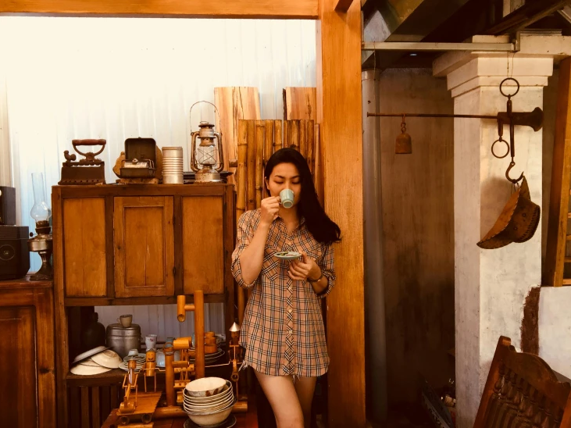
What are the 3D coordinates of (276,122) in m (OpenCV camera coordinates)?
(-0.06, -0.63, 3.42)

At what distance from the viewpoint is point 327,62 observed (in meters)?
3.11

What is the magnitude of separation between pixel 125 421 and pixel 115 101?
8.76 ft

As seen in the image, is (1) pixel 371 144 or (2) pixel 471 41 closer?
(2) pixel 471 41

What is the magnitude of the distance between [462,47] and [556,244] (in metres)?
1.56

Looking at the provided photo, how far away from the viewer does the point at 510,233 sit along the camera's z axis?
3.26 m

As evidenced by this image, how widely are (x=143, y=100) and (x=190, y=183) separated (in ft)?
4.16

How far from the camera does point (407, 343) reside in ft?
16.6

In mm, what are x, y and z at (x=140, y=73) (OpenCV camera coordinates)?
(-1243, -1200, 4247)

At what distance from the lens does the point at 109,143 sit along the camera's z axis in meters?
4.20

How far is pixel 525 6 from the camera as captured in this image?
9.57 ft

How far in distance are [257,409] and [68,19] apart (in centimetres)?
347

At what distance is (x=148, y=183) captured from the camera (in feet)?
10.7

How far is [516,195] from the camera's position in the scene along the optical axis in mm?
3147

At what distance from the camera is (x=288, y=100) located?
13.7 feet

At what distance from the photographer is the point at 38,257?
4.21 metres

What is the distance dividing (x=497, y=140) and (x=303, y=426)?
2180 millimetres

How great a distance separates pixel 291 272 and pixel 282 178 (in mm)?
490

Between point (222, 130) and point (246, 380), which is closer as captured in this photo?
point (246, 380)

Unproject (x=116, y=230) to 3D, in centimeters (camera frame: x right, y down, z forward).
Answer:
(-112, 11, 329)

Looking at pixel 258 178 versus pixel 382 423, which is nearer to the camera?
pixel 258 178
